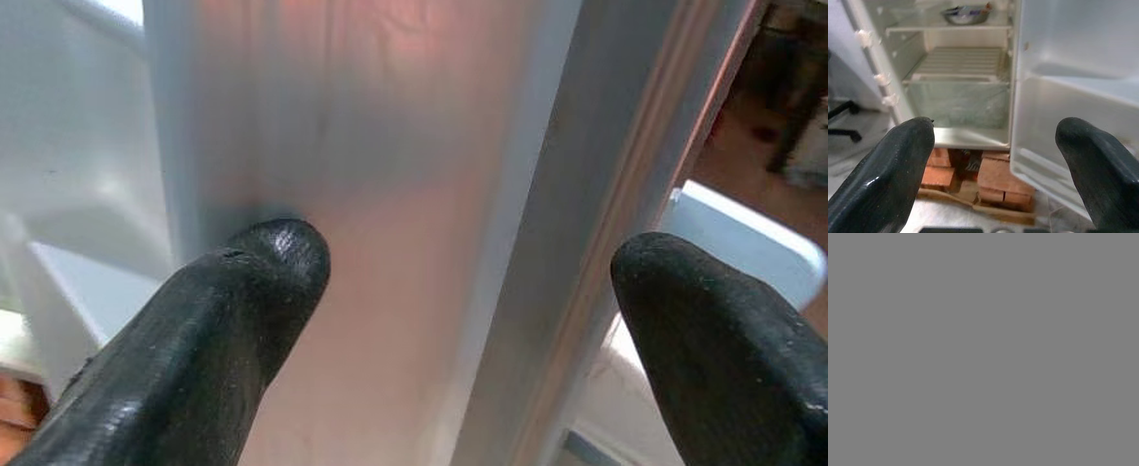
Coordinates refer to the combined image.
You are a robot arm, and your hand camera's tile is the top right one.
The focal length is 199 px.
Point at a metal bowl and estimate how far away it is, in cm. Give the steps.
Pixel: (966, 13)
Edge pixels: (944, 17), (990, 13)
Size in the image = √((990 - 944)² + (17 - 13)²) = 46 px
Physical size ≈ 13.3 cm
Depth = focal length × physical size / size in the image = 199 × 13.3 / 46 = 57.5 cm
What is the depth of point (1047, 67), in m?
0.400
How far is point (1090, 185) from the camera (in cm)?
7.6
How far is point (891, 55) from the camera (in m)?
0.620
